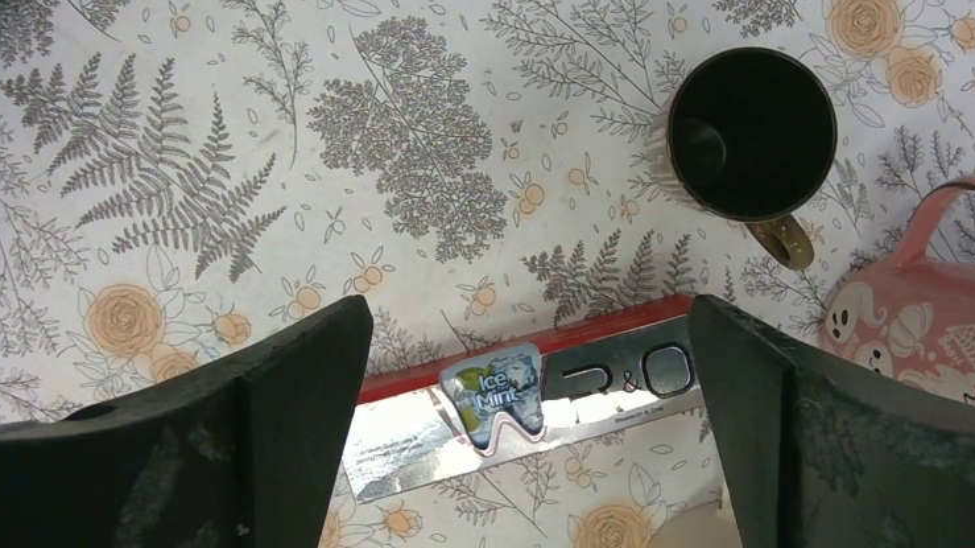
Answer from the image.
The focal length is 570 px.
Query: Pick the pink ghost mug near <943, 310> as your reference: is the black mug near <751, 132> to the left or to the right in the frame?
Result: Left
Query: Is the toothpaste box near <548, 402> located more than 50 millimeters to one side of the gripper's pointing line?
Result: Yes
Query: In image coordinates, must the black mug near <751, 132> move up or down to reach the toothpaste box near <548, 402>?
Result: Down
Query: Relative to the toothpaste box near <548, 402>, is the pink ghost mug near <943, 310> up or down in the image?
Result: Up
